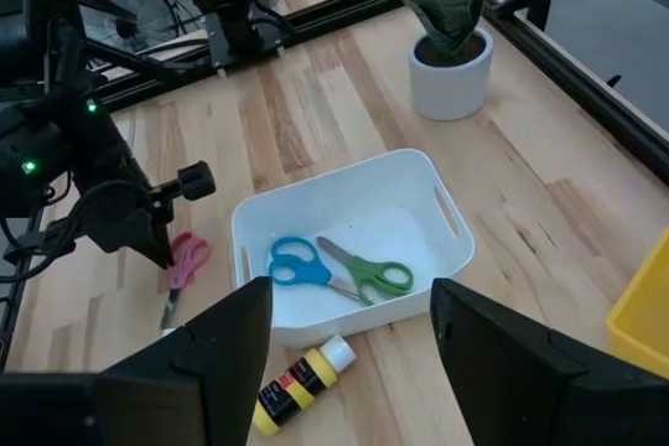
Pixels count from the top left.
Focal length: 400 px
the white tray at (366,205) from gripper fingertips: 331 mm
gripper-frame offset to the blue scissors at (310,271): 16 mm left, 134 mm down, 276 mm forward
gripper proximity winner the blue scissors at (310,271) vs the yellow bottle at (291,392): the yellow bottle
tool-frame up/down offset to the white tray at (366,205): 76 mm down
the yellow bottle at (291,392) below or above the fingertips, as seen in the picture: below
